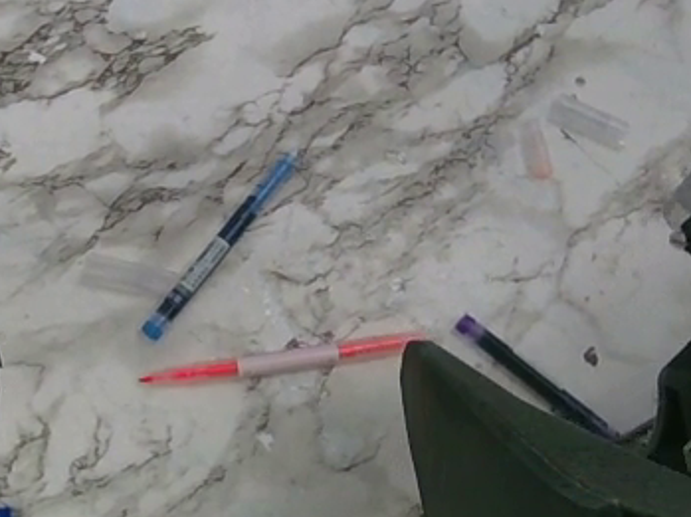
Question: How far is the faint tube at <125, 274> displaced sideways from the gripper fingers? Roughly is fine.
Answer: Roughly 44 mm to the left for the faint tube at <125, 274>.

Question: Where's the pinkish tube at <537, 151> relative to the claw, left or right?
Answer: From what I can see, right.

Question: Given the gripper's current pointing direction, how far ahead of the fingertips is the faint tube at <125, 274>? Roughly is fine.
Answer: Roughly 145 mm.

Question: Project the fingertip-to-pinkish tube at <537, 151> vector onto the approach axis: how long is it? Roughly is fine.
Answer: I'd say 231 mm.

